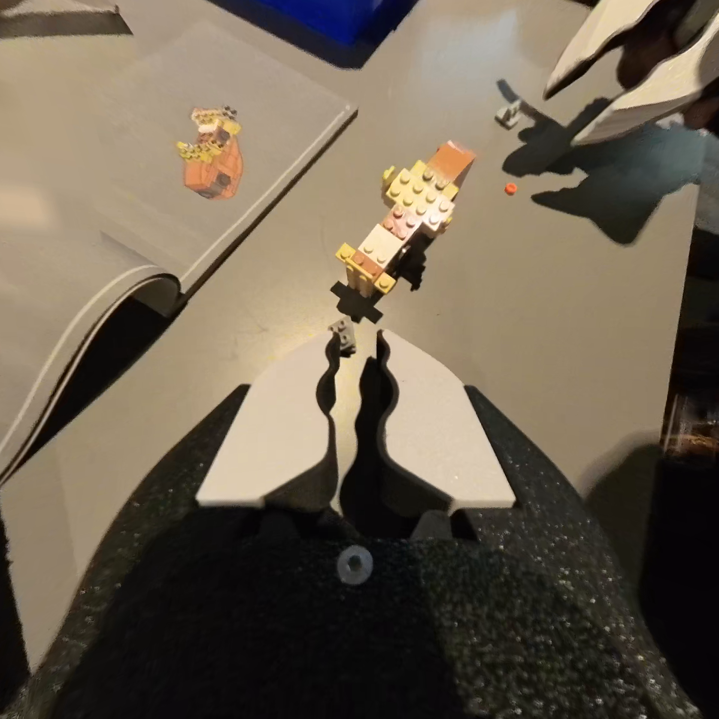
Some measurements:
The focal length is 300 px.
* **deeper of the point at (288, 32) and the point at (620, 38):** point at (288, 32)
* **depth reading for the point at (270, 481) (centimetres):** 6.6
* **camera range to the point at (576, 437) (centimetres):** 16.8
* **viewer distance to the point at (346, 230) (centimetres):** 18.5
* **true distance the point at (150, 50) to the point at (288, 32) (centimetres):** 10.1
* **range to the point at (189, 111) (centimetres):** 18.8
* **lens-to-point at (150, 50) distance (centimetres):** 20.2
